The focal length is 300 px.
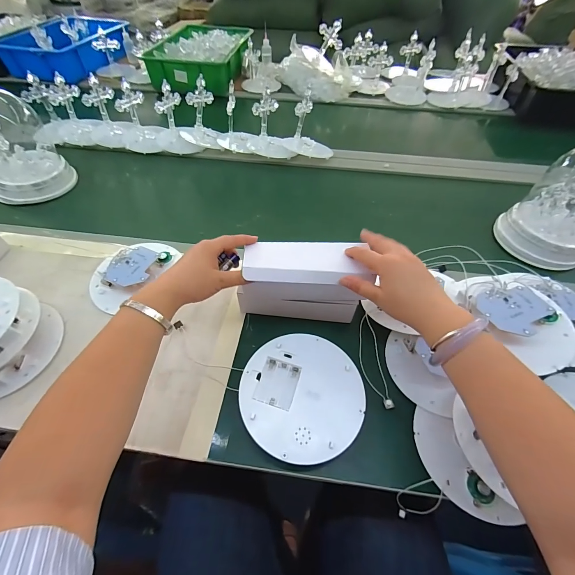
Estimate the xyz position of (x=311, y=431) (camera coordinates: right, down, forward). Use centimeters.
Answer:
(2.8, 16.5, 34.2)

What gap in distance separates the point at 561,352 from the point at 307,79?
3.042 ft

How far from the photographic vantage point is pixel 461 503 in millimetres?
322

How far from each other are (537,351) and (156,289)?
1.470 ft

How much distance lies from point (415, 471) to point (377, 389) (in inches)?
3.84

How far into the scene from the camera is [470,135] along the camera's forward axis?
3.201ft

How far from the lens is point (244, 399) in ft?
1.175

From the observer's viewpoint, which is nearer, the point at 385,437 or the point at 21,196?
the point at 385,437

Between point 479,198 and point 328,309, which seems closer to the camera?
point 328,309

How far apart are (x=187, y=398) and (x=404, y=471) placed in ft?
0.909

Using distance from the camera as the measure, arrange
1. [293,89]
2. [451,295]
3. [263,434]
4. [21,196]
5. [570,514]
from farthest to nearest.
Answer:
[293,89] > [21,196] > [451,295] > [263,434] > [570,514]

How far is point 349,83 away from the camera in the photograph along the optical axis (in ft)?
3.012

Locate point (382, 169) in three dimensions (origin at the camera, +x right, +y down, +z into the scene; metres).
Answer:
(0.226, -0.283, 0.713)

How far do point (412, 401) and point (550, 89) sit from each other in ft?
3.086

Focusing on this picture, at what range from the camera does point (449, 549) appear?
2.571 ft

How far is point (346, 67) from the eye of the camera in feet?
3.014

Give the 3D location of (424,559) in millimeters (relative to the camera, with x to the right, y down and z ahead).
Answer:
(182, 362, 397)

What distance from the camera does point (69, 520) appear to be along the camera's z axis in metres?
0.213

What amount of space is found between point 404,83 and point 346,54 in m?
0.260

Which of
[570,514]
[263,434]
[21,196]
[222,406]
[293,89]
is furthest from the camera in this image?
[293,89]

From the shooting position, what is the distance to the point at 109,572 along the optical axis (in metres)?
0.509

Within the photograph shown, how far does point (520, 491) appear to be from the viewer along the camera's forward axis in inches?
9.26
